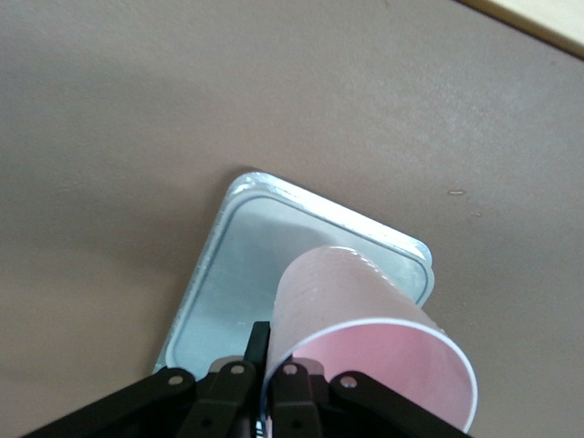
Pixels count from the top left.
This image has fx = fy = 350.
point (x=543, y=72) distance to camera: 224 mm
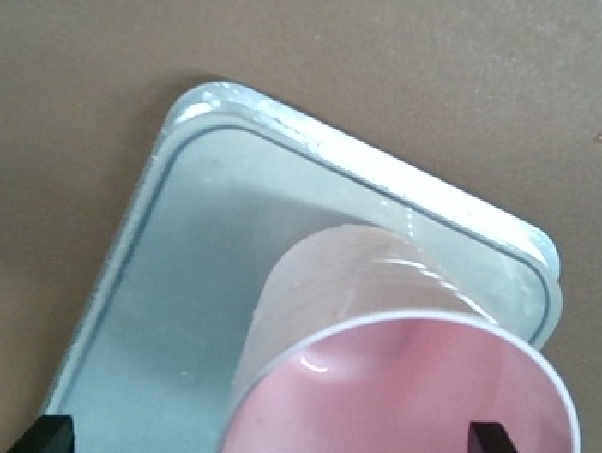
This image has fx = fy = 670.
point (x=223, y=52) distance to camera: 224 mm
